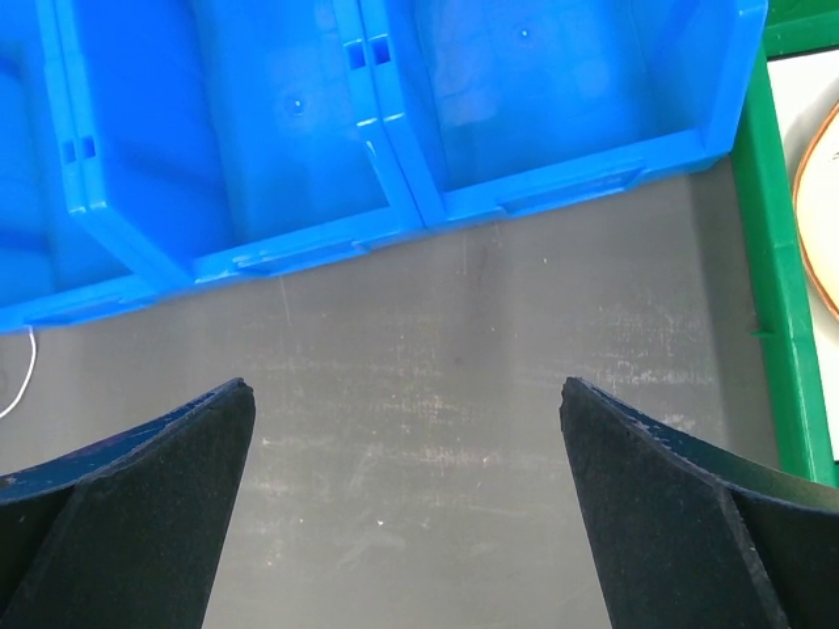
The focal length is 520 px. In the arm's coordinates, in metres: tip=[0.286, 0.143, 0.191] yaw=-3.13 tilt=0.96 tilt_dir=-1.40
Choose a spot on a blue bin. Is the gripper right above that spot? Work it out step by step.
Blue bin: pixel (522, 105)
Going straight down, the gripper lands at: (472, 370)
Offset right in the picture ≈ 0.032 m
Offset up in the picture ≈ 0.162 m
Picture right, in the arm's axes = (cos(yaw), sin(yaw)) = (cos(-3.13), sin(-3.13)) = (-1.000, -0.012)
Picture up, in the arm's axes = (-sin(yaw), cos(yaw)) = (0.012, -1.000)
Move = offset right · picture right + offset up · picture up = 0.032 · (-1.000, -0.012) + 0.162 · (0.012, -1.000) = (-0.030, -0.162) m
Target = tip + move = (0.286, 0.143) + (-0.030, -0.162) = (0.256, -0.019) m
Length of the move = √((-0.030)² + (-0.162)²) = 0.165 m
Lined up (within 0.02 m)? 0.165 ≥ 0.02, so no
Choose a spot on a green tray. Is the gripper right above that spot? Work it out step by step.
Green tray: pixel (805, 25)
Going straight down, the gripper lands at: (472, 370)
Offset right in the picture ≈ 0.184 m
Offset up in the picture ≈ 0.190 m
Picture right, in the arm's axes = (cos(yaw), sin(yaw)) = (cos(-3.13), sin(-3.13)) = (-1.000, -0.012)
Picture up, in the arm's axes = (-sin(yaw), cos(yaw)) = (0.012, -1.000)
Move = offset right · picture right + offset up · picture up = 0.184 · (-1.000, -0.012) + 0.190 · (0.012, -1.000) = (-0.182, -0.192) m
Target = tip + move = (0.286, 0.143) + (-0.182, -0.192) = (0.104, -0.049) m
Length of the move = √((-0.182)² + (-0.192)²) = 0.265 m
Lined up (within 0.02 m)? 0.265 ≥ 0.02, so no
